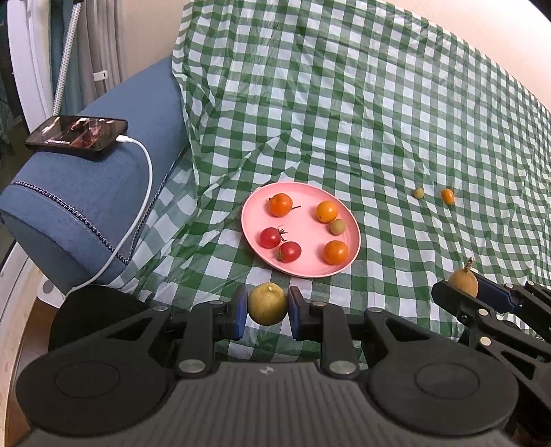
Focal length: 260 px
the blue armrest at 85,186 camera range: 0.234 meters.
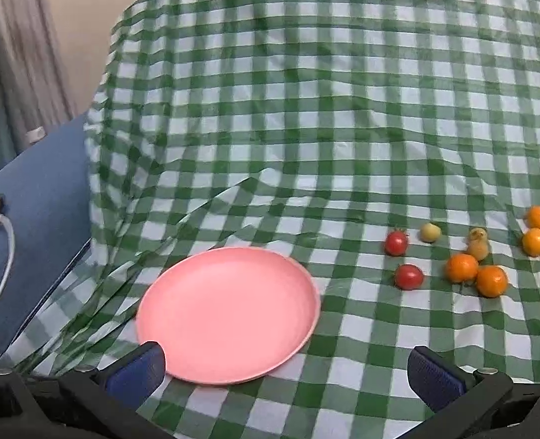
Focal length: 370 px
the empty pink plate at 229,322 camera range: 0.400 meters.
